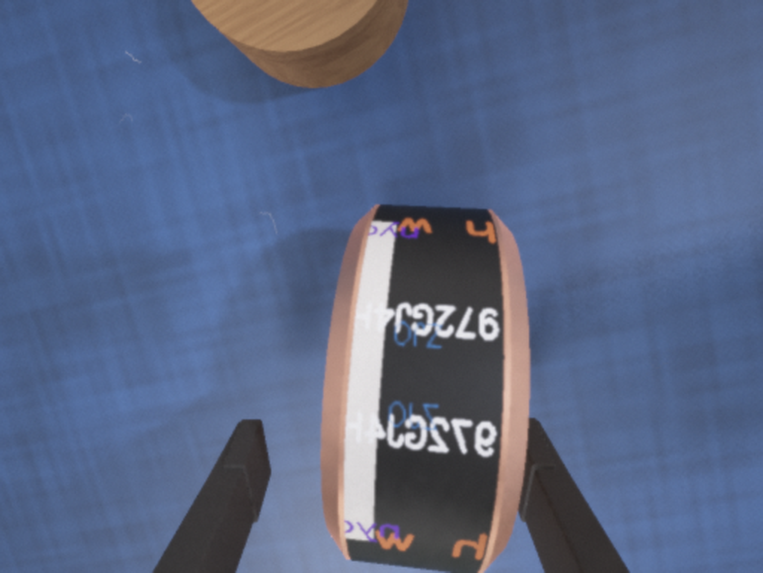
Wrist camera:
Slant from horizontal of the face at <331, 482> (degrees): 45°
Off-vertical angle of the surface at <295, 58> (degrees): 0°
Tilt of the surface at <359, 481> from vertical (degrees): 84°
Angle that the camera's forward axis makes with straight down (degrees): 10°
